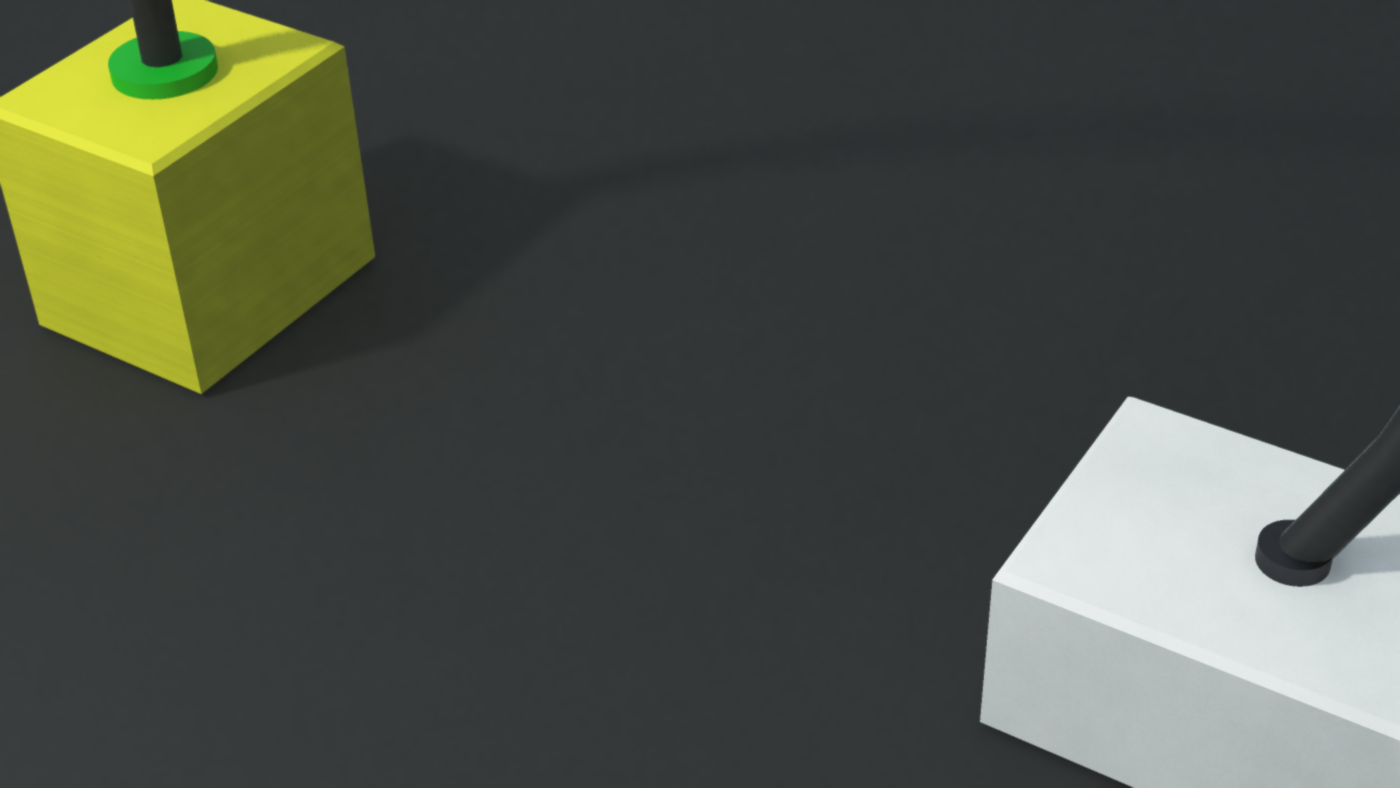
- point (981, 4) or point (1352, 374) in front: point (1352, 374)
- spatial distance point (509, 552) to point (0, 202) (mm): 247
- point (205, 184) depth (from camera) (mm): 580
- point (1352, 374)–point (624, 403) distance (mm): 208
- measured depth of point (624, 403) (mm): 603
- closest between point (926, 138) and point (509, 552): point (509, 552)
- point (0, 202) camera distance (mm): 691
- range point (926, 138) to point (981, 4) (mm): 95
